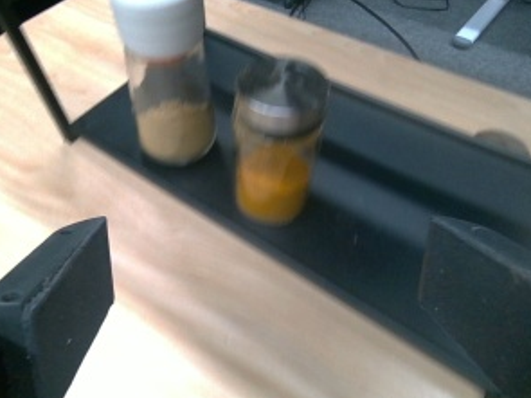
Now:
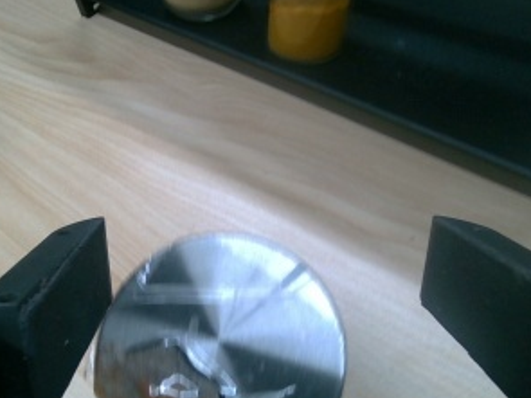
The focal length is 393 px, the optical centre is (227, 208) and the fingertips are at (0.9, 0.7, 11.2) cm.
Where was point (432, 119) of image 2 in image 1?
[382, 292]
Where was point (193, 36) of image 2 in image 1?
[166, 183]
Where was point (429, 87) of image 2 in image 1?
[382, 253]
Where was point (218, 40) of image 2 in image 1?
[190, 189]
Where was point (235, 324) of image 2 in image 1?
out of view
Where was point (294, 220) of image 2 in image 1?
out of view
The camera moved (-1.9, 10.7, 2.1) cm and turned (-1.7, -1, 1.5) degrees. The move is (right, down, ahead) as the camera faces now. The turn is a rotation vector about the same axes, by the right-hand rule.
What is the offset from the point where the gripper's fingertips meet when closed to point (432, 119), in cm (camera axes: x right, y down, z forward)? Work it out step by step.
Match in image 1: (382, 292)
Lens distortion: small
With the camera's turn undone = (382, 292) rotated by (1.7, 1, -1.5) degrees = (391, 276)
Shift in y = 276 − 119 = 157 px
Pixels from centre = 276 − 208 = 68 px
Depth = (focal length × move down − pixels from centre × move ahead) / shift = (393 × 10.7 − 68 × 2.1) / 157 = (4205.1 − 142.8) / 157 = 4062.3 / 157 = 25.9 cm
Right of the camera = (x − centre x) × depth / focal length = (432 − 227) × 25.9 / 393 = 13.5 cm
Down from the camera = (y − centre y) × depth / focal length = (119 − 208) × 25.9 / 393 = -5.9 cm
From the fingertips = (right, down, depth) − fingertips = (13.5, -5.9, 25.9) − (0.9, 0.7, 11.2) = (12.6, -6.6, 14.7) cm
Would closing now pinch that exact spot? no
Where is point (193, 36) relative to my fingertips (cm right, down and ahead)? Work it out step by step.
Match in image 1: (166, 183)
Lens distortion: small
With the camera's turn undone = (166, 183) rotated by (1.7, 1, -1.5) degrees = (172, 173)
Shift in y = 173 − 36 = 137 px
Pixels from centre = 173 − 208 = -35 px
Depth = (focal length × move down − pixels from centre × move ahead) / shift = (393 × 10.7 − (-35) × 2.1) / 137 = (4205.1 − (-73.5)) / 137 = 4278.6 / 137 = 31.2 cm
Right of the camera = (x − centre x) × depth / focal length = (193 − 227) × 31.2 / 393 = -2.7 cm
Down from the camera = (y − centre y) × depth / focal length = (36 − 208) × 31.2 / 393 = -13.7 cm
From the fingertips = (right, down, depth) − fingertips = (-2.7, -13.7, 31.2) − (0.9, 0.7, 11.2) = (-3.6, -14.4, 20.0) cm
Would closing now pinch that exact spot? no
